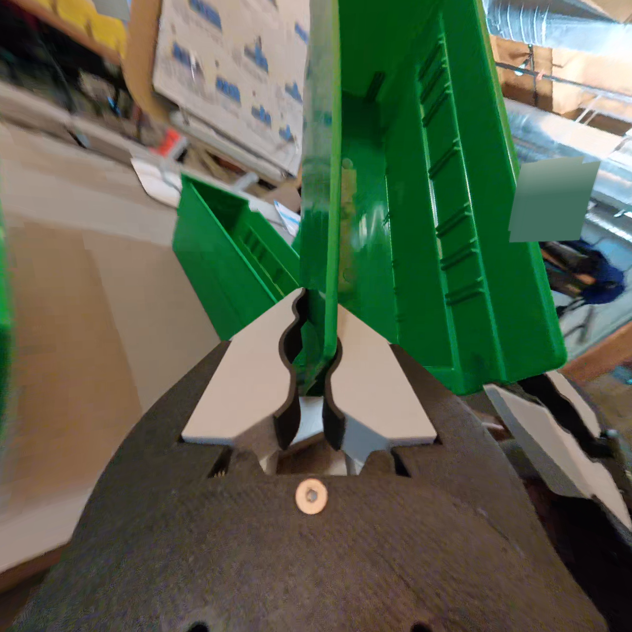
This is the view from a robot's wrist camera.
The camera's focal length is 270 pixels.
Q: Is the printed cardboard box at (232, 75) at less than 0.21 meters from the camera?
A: no
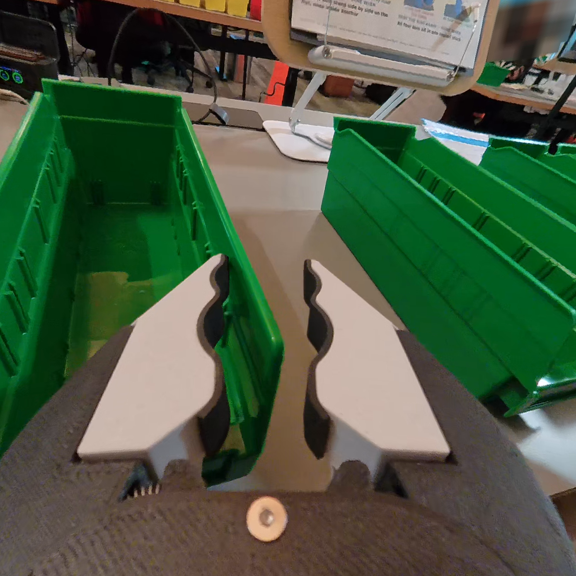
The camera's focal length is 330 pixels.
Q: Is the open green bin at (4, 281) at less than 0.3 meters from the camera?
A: yes
